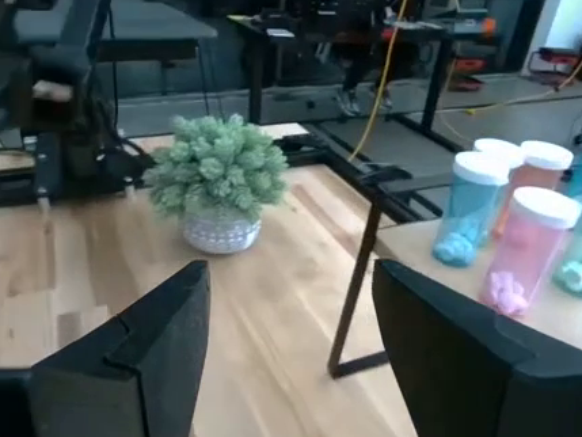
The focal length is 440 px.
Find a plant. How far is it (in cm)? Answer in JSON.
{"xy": [216, 173], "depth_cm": 41.7}
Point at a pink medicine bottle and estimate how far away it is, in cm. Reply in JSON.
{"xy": [548, 159], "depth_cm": 24.5}
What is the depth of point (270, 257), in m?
0.494
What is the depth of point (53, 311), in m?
0.402
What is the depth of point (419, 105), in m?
3.568
